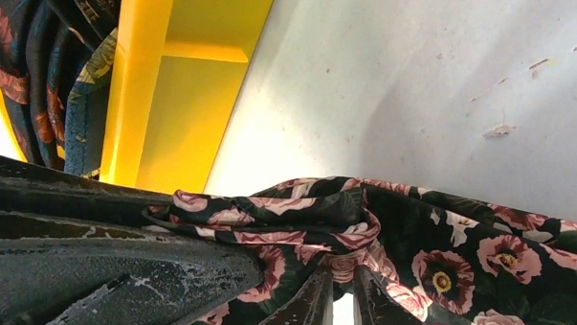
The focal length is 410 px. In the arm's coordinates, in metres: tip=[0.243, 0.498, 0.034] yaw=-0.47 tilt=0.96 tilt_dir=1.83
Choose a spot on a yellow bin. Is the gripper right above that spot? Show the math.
Yellow bin: at (188, 33)
Going straight down, the gripper lands at: (341, 272)
Error right in the image ≈ -0.056 m
Error up in the image ≈ 0.086 m
Image right, in the arm's axes = (cos(yaw), sin(yaw)) = (cos(-0.47), sin(-0.47)) = (0.892, -0.453)
Image up, in the arm's axes = (-sin(yaw), cos(yaw)) = (0.453, 0.892)
Move = error right × image right + error up × image up = -0.056 × (0.892, -0.453) + 0.086 × (0.453, 0.892) = (-0.011, 0.102) m
Goal = tip + move = (0.243, 0.498) + (-0.011, 0.102) = (0.232, 0.600) m
Distance to move = √((-0.011)² + 0.102²) = 0.103 m
Lined up (within 0.02 m)? 0.103 ≥ 0.02, so no
